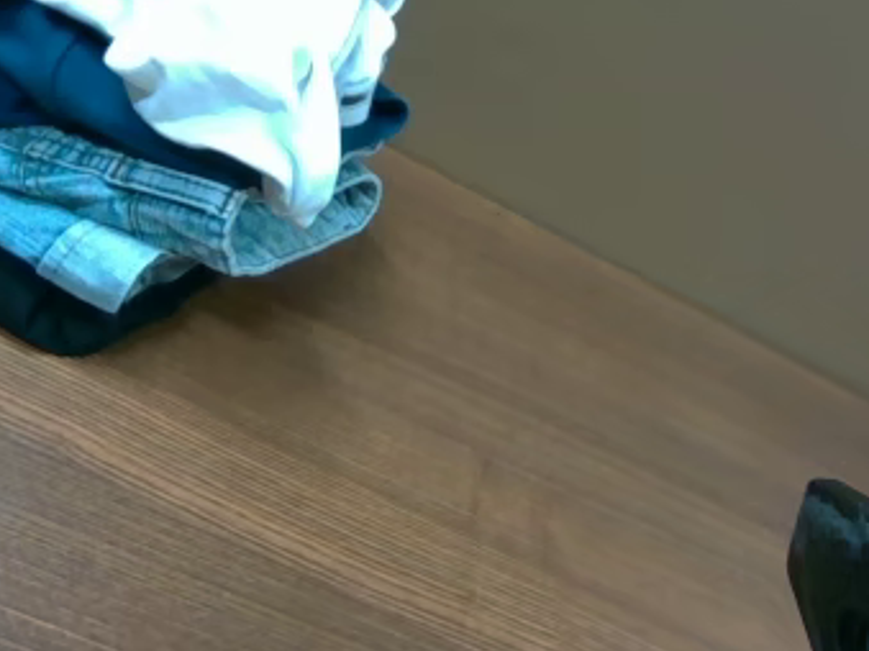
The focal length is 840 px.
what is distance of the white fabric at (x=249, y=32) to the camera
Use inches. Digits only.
12.2

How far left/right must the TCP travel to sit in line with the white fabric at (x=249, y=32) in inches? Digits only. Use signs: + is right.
-2.1

